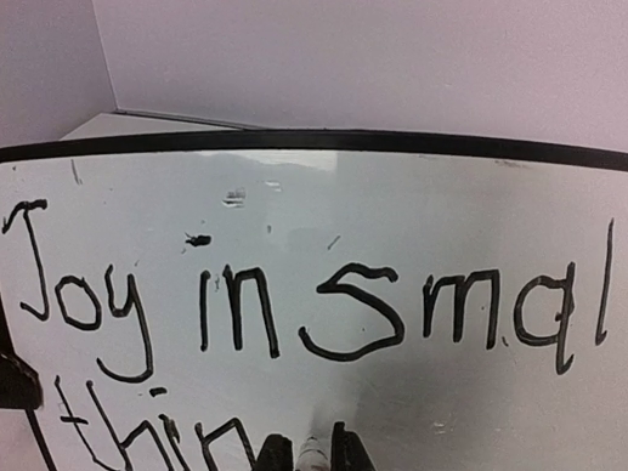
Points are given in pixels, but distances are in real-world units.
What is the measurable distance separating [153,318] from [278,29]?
0.488 m

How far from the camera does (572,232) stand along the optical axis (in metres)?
0.104

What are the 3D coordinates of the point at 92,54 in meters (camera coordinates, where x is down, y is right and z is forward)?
(-0.341, -0.411, 0.657)

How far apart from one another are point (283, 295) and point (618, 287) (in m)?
0.104

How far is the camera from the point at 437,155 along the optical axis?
105mm

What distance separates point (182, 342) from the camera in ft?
0.423

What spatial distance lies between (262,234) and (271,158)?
22 millimetres

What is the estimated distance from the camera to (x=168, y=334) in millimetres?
129

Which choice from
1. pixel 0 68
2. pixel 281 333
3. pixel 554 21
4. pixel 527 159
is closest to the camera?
pixel 527 159

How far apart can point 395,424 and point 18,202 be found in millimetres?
154

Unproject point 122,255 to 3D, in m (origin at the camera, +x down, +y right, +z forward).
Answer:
(0.006, -0.062, 0.125)

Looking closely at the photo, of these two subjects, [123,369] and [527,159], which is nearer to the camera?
[527,159]

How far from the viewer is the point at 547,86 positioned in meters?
0.406

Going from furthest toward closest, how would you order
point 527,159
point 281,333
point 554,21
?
1. point 554,21
2. point 281,333
3. point 527,159

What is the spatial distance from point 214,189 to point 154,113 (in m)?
0.681

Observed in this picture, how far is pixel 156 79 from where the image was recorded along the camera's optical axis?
65.6 cm

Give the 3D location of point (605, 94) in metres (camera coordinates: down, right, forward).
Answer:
(-0.160, 0.328, 0.375)

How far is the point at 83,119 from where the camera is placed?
0.683m

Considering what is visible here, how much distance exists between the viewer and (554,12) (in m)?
0.353

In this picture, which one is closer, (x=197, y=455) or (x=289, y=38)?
(x=197, y=455)

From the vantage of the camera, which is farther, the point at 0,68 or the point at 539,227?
the point at 0,68

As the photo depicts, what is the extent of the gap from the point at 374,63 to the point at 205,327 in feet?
1.469

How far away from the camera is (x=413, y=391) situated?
4.79 inches
